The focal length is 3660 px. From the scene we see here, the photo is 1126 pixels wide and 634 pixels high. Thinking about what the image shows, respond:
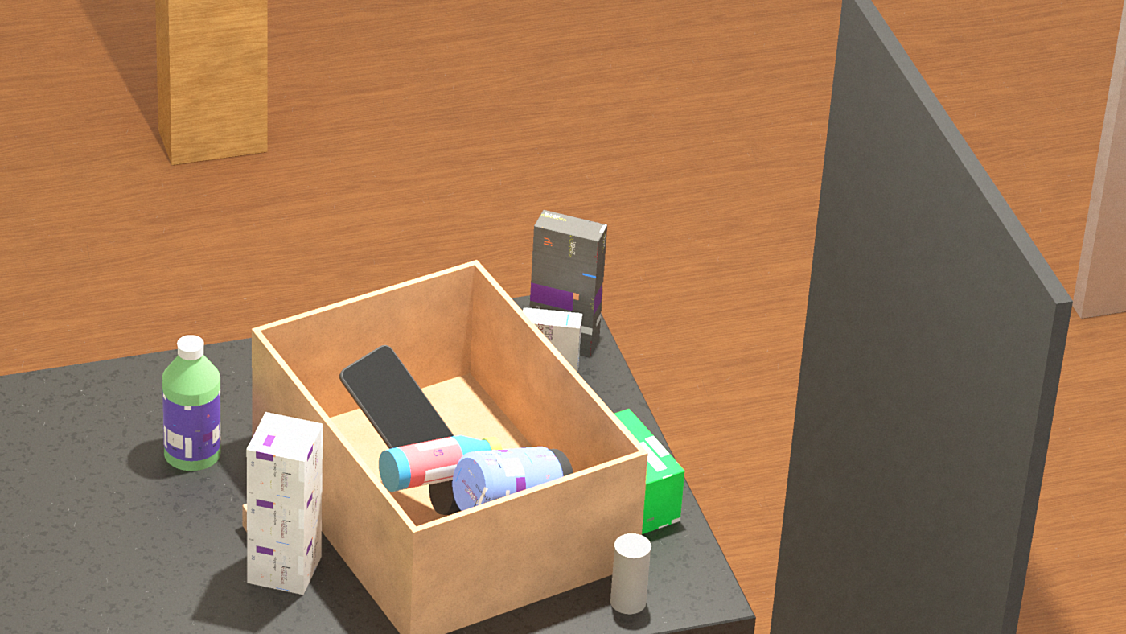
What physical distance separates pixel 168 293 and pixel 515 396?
1.595 metres

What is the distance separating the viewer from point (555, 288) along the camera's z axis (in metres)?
4.480

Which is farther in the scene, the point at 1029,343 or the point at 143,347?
the point at 143,347

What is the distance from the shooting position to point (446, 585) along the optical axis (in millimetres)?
4079

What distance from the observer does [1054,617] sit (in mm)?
5366

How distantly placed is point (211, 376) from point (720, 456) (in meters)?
1.508

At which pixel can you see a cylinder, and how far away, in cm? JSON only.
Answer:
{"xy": [630, 574], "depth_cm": 412.7}

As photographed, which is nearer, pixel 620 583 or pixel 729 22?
pixel 620 583

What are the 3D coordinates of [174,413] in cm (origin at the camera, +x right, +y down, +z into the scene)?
(-45.3, 11.3, 427.5)

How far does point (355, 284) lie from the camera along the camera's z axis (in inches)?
232.70

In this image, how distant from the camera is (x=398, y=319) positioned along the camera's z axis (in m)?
4.372

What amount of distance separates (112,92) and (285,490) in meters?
2.350

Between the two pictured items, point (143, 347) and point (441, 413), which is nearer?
point (441, 413)

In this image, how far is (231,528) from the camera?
424.7 centimetres

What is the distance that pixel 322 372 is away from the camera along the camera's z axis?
4.357m

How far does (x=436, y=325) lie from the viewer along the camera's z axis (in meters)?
4.411

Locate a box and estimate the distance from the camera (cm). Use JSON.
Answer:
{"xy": [284, 503], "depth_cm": 408.5}

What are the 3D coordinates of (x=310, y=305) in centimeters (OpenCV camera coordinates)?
(-40.4, -1.9, 586.2)

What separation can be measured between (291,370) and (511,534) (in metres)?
0.336
